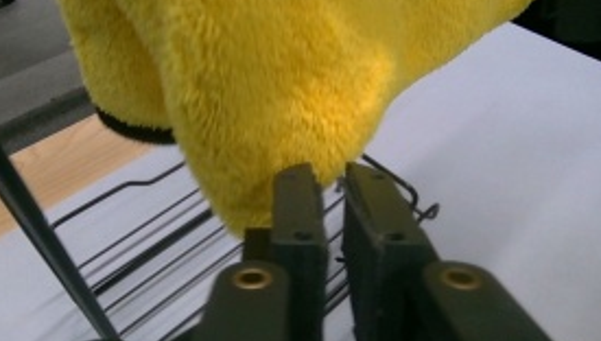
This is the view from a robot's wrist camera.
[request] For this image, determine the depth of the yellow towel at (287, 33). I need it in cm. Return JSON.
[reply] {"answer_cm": 9.7}
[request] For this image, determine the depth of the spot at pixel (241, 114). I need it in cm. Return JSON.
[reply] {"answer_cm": 9.7}
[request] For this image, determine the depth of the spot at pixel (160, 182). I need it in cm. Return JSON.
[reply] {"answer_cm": 36.7}
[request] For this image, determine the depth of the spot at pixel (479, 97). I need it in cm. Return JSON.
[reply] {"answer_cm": 46.5}
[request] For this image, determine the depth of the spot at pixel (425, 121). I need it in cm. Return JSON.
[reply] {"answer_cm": 43.5}
